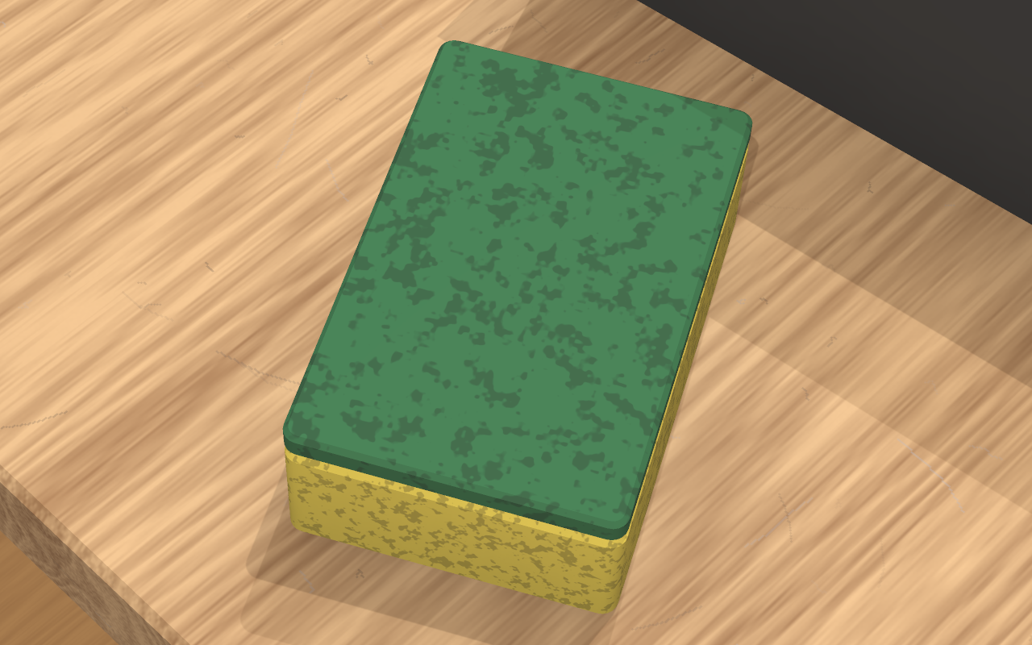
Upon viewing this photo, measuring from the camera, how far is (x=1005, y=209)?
52.7 cm

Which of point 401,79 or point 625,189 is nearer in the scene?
point 625,189

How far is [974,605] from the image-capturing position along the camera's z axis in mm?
473

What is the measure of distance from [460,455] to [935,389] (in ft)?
0.36

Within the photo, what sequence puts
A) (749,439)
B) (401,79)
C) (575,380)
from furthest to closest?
(401,79) > (749,439) > (575,380)

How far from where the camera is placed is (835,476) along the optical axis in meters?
0.49

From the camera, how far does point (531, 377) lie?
0.46 meters

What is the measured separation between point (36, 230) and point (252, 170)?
4.7 cm

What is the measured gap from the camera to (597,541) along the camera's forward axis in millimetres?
447

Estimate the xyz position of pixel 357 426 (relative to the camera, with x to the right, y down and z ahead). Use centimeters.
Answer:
(-2.9, 1.9, 45.0)

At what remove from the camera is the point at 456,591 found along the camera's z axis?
0.47 metres

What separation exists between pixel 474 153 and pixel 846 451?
0.308 feet

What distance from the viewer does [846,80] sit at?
0.53 meters

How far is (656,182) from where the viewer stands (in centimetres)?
48.4

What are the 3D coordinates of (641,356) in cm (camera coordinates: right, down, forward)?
(2.3, 0.6, 46.1)

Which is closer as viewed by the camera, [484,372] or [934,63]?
[484,372]

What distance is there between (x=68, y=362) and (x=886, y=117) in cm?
17.9

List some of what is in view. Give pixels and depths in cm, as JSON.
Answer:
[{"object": "sponge", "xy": [518, 326], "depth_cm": 46.4}]
